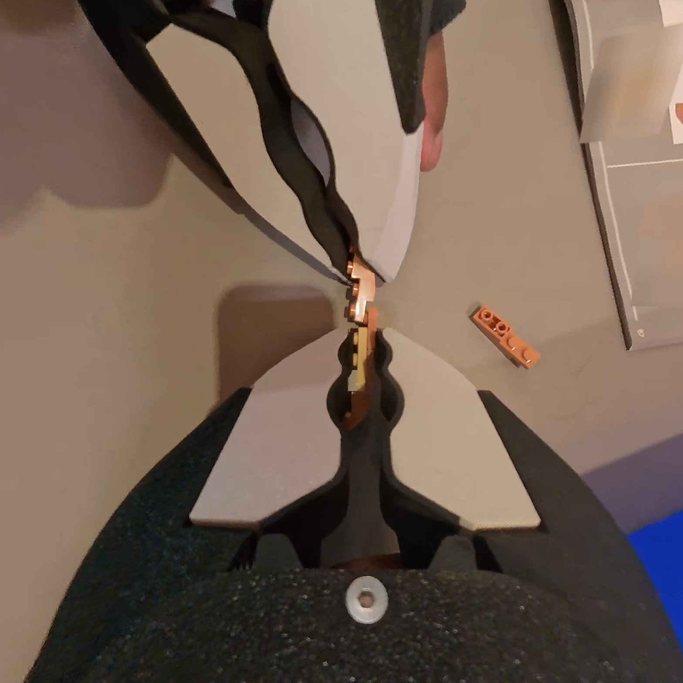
(1) How far away does the spot at pixel (25,269) sit from the point where this was shot? Reply in plain English.
Solution: It's 0.152m away.
(2) Find out if the spot at pixel (238,118) is farther than 0.06m from the camera
Solution: yes
(3) Please tell me the depth of the spot at pixel (624,575) as seen from the camera. Reply in plain English.
Solution: I'd estimate 0.052m.
(4) Tell me which of the spot at pixel (448,176) and the spot at pixel (54,646) is more distant from the lens. Reply in plain English.
Solution: It would be the spot at pixel (448,176).
